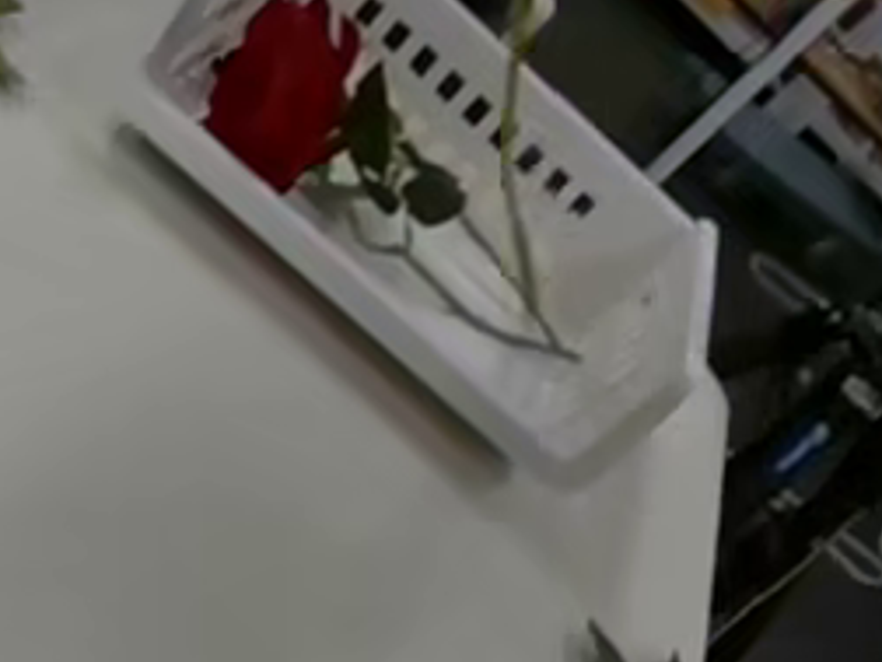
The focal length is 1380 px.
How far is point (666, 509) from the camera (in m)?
0.92
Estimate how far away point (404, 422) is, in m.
0.77
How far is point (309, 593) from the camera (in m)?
0.63
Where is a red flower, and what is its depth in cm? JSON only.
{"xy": [278, 99], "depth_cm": 74.4}
